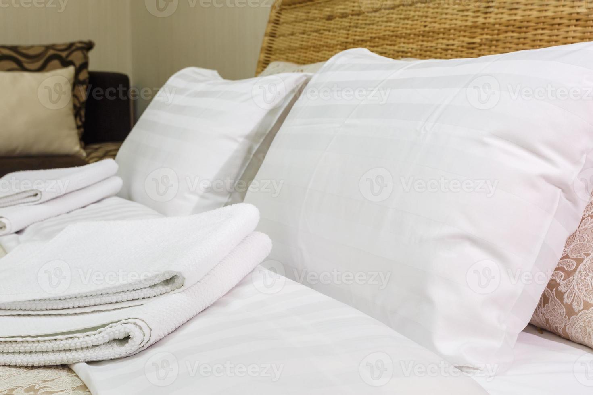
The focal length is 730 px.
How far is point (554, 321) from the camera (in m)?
1.639
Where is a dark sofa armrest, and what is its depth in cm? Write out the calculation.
Pixel: (107, 108)
Edge pixels: (103, 142), (111, 72)
Apparent size = √((111 - 103)² + (142 - 72)²) = 70 px
Real size ≈ 34.3 cm
Depth = focal length · real size / apparent size = 730 · 34.3 / 70 = 357.7 cm
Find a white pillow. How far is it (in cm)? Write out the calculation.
Pixel: (201, 138)
Edge pixels: (124, 197), (306, 74)
Apparent size = √((306 - 124)² + (197 - 74)²) = 220 px
Real size ≈ 63.5 cm
Depth = focal length · real size / apparent size = 730 · 63.5 / 220 = 210.7 cm
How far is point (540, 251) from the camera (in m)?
1.574
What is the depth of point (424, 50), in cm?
213.1
